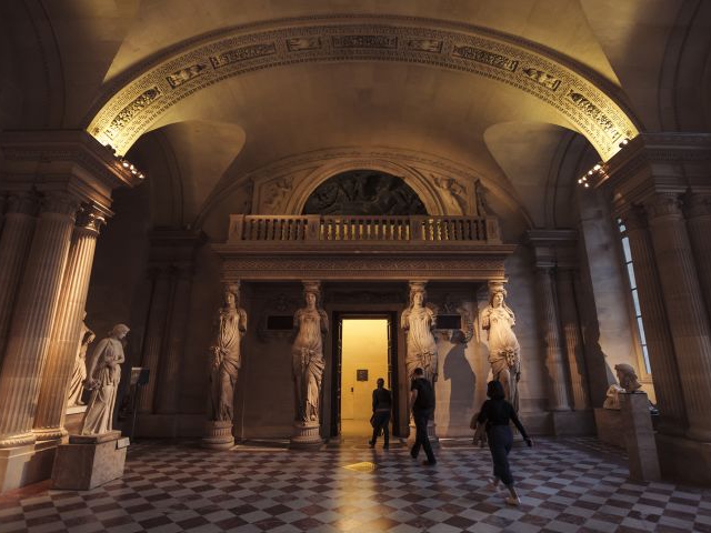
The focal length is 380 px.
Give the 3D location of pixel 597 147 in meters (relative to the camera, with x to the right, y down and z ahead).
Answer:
(4.25, -2.09, 6.53)

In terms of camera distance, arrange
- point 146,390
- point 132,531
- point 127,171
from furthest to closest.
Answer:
point 146,390
point 127,171
point 132,531

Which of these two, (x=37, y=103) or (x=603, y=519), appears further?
(x=37, y=103)

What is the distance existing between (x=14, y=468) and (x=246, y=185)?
23.3 feet

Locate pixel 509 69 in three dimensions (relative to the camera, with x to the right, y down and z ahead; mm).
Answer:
(2791, -3563, 6797)

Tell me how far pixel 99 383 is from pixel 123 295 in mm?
4797

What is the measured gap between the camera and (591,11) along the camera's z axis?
5310mm

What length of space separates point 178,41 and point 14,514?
6584mm

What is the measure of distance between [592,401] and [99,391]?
9207 mm

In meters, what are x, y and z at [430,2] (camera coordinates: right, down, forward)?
(1.19, -4.17, 6.00)

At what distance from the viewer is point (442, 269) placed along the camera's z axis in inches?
318

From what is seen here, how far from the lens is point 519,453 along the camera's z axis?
6.49 m

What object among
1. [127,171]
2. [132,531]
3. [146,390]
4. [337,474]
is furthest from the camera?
[146,390]

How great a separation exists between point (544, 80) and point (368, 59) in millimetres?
3210

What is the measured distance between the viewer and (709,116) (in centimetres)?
533

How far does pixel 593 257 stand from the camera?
863 cm

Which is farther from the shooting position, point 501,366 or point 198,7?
point 501,366

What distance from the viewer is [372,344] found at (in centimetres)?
1241

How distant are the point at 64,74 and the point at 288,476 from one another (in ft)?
21.8

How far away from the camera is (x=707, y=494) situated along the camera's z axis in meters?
4.05

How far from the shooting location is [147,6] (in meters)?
5.57

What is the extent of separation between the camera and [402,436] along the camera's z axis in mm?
8375
